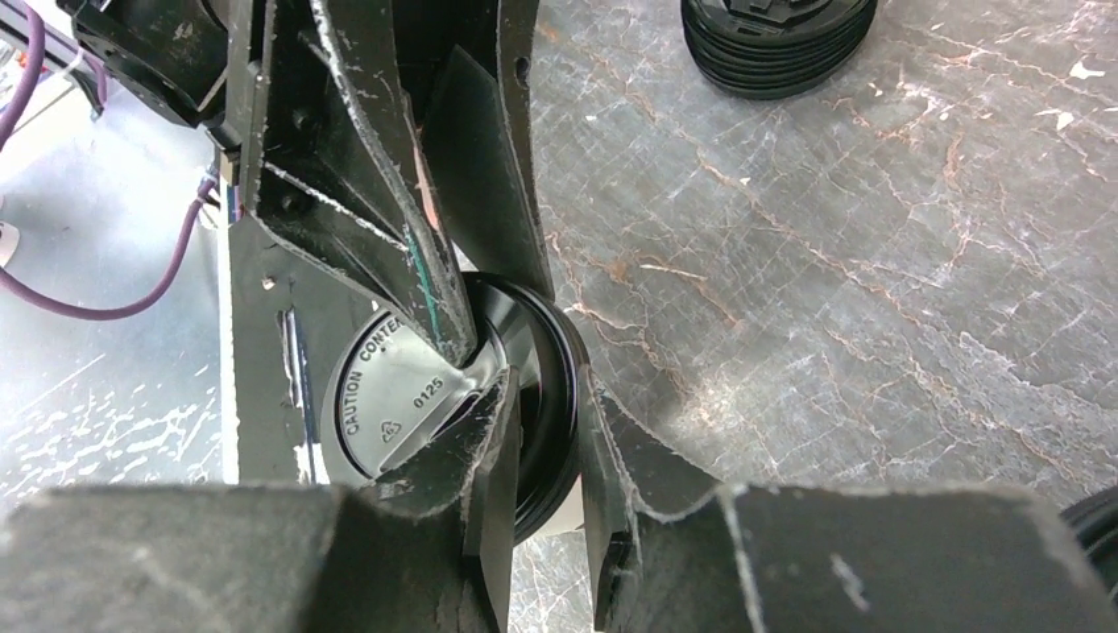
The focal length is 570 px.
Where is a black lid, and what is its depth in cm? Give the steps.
Position in the image: (770, 46)
Opposite edges: (690, 49), (854, 49)
Apparent size = 854 − 690 = 164 px
Physical size ≈ 7.7 cm
Depth = focal length × physical size ÷ apparent size = 570 × 7.7 ÷ 164 = 26.8 cm
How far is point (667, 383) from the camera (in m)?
0.26
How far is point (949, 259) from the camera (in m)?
0.23
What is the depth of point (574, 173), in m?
0.33
